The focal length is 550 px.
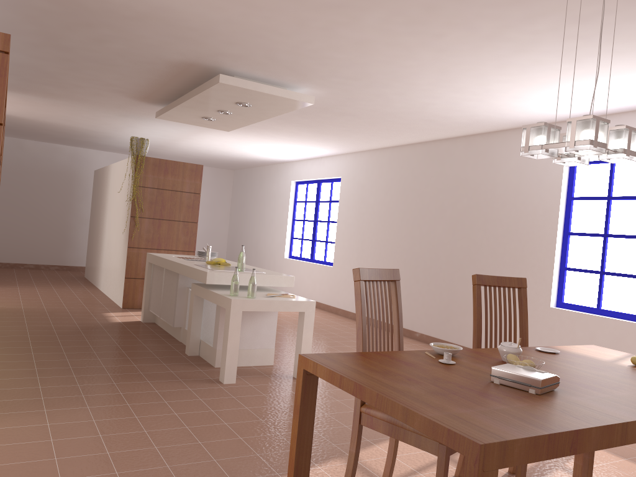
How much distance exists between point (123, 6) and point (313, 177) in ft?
20.1

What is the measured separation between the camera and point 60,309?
666cm

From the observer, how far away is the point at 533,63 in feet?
12.4

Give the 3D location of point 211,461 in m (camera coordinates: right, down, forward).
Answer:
(-0.54, 1.12, 2.78)

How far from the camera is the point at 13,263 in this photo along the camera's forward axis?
34.9 ft

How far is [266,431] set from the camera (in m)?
3.25

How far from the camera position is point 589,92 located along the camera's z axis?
4.30m

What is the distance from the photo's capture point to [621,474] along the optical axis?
311 centimetres

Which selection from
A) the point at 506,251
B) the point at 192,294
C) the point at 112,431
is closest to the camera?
the point at 112,431

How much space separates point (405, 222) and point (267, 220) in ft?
14.1

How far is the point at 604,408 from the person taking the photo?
5.53 feet

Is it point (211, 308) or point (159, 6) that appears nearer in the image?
point (159, 6)

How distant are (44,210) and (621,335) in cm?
1018

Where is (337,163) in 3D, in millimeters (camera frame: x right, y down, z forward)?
(314, -1210, 8834)

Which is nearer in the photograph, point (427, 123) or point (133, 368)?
point (133, 368)

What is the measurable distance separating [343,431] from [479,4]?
8.45 ft

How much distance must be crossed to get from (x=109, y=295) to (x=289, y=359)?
394 cm

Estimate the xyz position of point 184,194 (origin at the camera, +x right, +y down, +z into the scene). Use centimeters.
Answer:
(-181, -60, 746)

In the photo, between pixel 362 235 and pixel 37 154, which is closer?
pixel 362 235

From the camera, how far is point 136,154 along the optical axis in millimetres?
7133

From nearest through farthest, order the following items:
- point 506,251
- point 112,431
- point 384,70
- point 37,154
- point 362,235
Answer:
point 112,431, point 384,70, point 506,251, point 362,235, point 37,154

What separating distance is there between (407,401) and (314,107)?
178 inches

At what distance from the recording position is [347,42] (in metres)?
3.71
